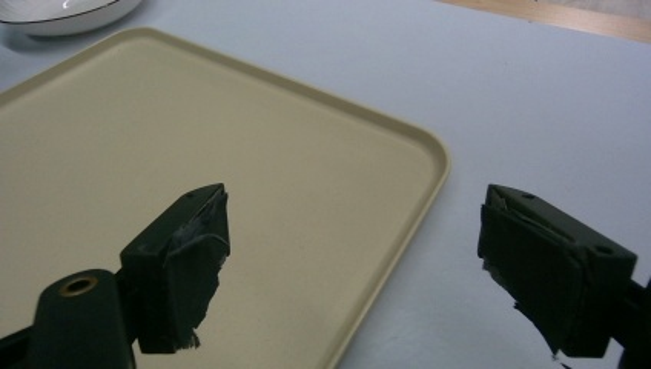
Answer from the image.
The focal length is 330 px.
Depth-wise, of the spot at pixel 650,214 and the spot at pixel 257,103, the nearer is the spot at pixel 650,214.
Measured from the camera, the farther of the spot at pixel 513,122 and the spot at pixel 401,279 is the spot at pixel 513,122.
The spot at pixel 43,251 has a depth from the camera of 21.5 centimetres.
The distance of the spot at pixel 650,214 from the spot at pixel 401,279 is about 16.4 centimetres.
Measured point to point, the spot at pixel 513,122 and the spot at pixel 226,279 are 24.2 centimetres apart.
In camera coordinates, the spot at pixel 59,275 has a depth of 20.4 centimetres.
